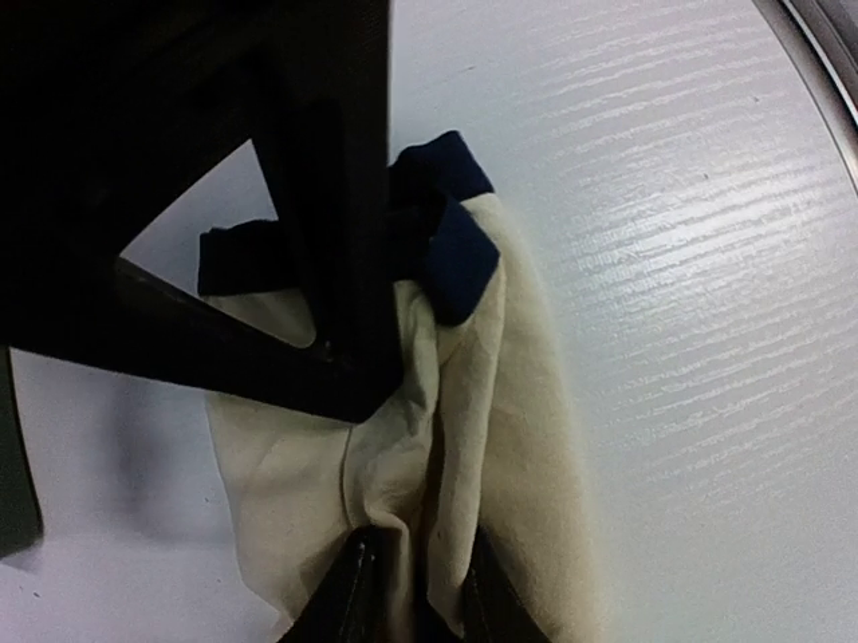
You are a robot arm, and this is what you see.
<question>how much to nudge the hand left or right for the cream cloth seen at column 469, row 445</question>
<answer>1.1 cm right.</answer>
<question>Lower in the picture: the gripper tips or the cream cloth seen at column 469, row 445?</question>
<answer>The gripper tips.</answer>
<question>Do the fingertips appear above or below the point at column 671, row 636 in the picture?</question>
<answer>Above.</answer>
